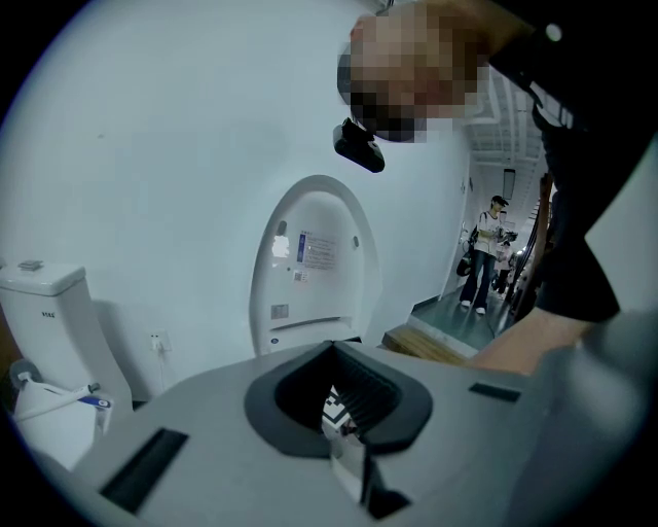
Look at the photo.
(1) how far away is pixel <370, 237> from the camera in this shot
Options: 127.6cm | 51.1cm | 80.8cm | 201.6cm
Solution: 51.1cm
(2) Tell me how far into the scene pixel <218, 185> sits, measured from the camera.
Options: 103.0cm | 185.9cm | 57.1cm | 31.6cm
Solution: 31.6cm
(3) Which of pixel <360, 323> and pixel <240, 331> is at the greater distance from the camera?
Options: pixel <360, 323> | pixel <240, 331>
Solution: pixel <360, 323>
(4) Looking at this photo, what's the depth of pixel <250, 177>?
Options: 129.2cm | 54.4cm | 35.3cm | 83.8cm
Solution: 35.3cm
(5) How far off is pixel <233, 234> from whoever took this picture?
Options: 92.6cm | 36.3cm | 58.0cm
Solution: 36.3cm
